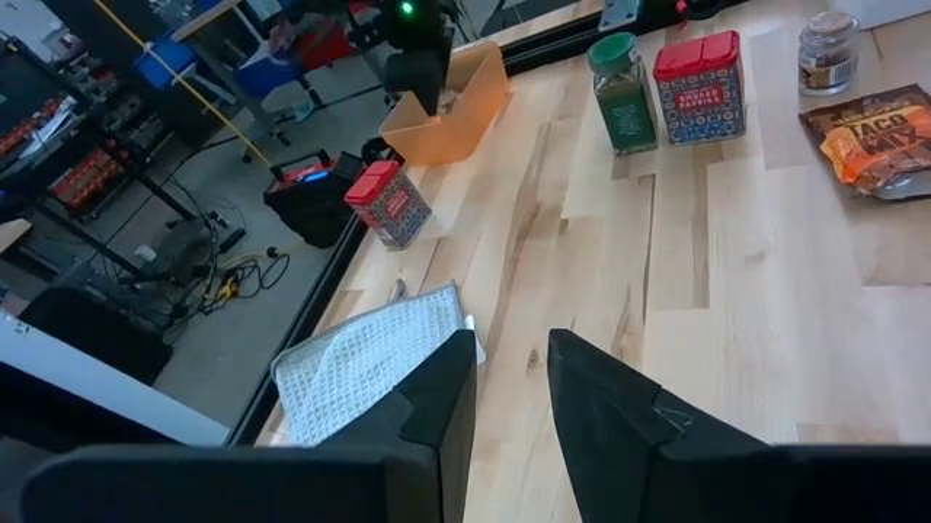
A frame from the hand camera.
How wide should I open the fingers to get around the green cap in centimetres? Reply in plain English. Looks like 4.2 centimetres.
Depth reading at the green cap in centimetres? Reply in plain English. 41.4 centimetres from the camera.
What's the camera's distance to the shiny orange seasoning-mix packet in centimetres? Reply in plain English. Somewhere near 35.5 centimetres.
